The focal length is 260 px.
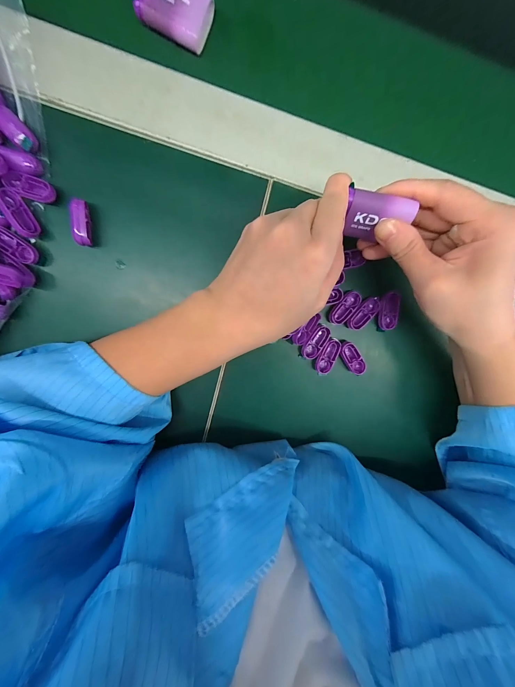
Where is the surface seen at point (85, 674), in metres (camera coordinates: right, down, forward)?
(-0.064, 0.124, 0.098)

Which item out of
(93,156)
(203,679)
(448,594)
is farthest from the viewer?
(93,156)

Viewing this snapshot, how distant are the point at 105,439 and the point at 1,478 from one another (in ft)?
0.162

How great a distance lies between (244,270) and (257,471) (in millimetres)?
138

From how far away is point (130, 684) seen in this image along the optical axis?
10.3 cm

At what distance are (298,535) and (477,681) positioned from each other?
0.095 meters

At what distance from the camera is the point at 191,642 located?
126 millimetres

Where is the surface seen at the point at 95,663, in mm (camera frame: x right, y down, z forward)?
(-62, 123, 100)

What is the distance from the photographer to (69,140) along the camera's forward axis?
0.653ft

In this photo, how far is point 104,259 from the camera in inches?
8.63

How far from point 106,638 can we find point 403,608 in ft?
0.494

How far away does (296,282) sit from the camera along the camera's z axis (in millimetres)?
149

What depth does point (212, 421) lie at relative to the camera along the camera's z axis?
0.251m

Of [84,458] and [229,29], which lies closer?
[84,458]

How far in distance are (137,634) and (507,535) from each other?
0.246 m

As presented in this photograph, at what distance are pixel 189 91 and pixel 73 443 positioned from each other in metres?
0.264

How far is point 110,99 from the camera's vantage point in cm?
19.8

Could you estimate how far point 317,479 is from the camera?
21.3 cm

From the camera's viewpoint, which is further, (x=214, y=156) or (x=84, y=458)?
(x=214, y=156)

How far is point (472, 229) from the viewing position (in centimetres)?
15.3

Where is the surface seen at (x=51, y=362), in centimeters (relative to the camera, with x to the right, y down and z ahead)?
(-13.4, 1.3, 17.0)

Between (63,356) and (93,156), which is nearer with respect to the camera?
(63,356)

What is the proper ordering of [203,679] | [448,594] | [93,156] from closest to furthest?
[203,679] < [448,594] < [93,156]
